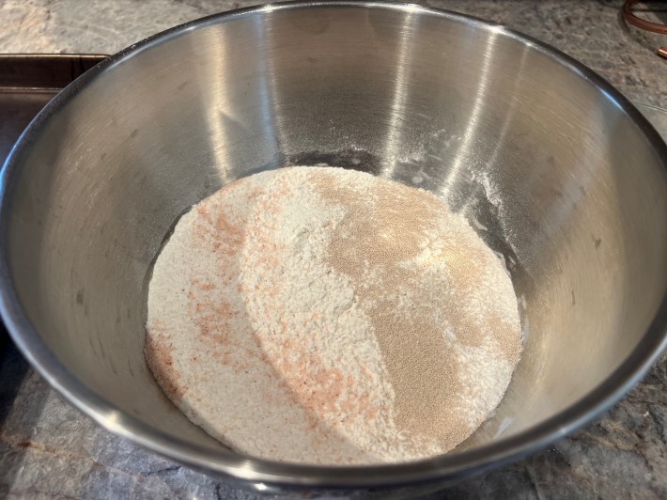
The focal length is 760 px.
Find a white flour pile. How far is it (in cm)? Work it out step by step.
Location: (332, 320)
Edge pixels: (148, 294), (520, 345)
Size in the image = sqrt((520 - 148)**2 + (345 - 294)**2) = 375 px
Real size ~ 16.5 cm
Depth = focal length * real size / size in the image = 760 * 16.5 / 375 = 33.4 cm
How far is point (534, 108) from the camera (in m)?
0.364
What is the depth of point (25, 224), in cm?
28.6
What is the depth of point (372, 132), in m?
0.414
